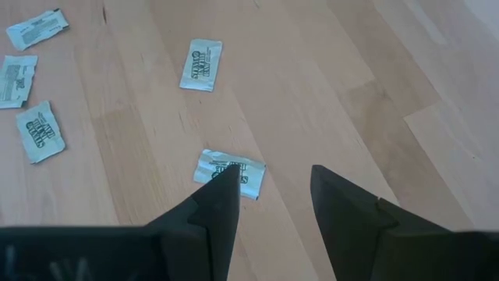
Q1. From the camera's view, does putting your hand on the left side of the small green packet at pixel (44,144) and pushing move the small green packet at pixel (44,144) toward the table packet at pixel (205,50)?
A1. Yes.

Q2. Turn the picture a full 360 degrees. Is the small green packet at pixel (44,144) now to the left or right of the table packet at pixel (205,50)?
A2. Left.

